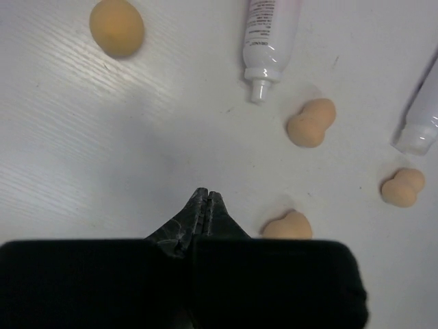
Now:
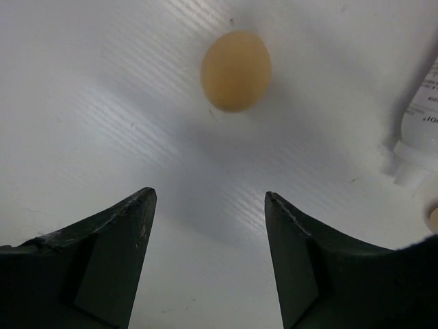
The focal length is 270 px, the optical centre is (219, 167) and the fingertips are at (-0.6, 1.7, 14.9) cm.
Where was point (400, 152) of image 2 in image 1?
[248, 75]
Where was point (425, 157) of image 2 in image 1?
[262, 70]
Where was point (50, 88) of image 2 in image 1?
out of view
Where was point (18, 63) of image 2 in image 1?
out of view
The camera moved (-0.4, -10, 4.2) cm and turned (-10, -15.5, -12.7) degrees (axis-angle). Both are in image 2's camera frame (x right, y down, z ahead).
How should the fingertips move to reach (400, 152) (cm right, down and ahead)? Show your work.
In image 1: (248, 75)
Lens distortion: small
Without the rotation = (248, 75) rotated by (10, 15.5, 12.7) degrees = (361, 27)
Shift in y = 27 - 152 = -125 px
Pixels from centre = 27 - 167 = -140 px
Depth = (focal length · move down - pixels from centre · move ahead) / shift = (270 · (-10) - (-140) · 4.2) / (-125) = (-2700 - (-588)) / (-125) = -2112 / (-125) = 16.9 cm
Right of the camera ≈ 11.5 cm
Down from the camera ≈ -0.9 cm
Offset = (right, down, depth) - fingertips = (11.5, -0.9, 16.9) - (-0.6, 1.7, 14.9) = (12.1, -2.6, 2.0) cm
Would closing now pinch that exact spot? no
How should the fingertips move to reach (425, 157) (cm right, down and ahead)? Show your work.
In image 1: (262, 70)
Lens distortion: small
Without the rotation = (262, 70) rotated by (10, 15.5, 12.7) degrees = (381, 23)
Shift in y = 23 - 157 = -134 px
Pixels from centre = 23 - 167 = -144 px
Depth = (focal length · move down - pixels from centre · move ahead) / shift = (270 · (-10) - (-144) · 4.2) / (-134) = (-2700 - (-604.8)) / (-134) = -2095.2 / (-134) = 15.6 cm
Right of the camera ≈ 12.1 cm
Down from the camera ≈ -0.5 cm
Offset = (right, down, depth) - fingertips = (12.1, -0.5, 15.6) - (-0.6, 1.7, 14.9) = (12.7, -2.2, 0.7) cm
Would closing now pinch that exact spot? no
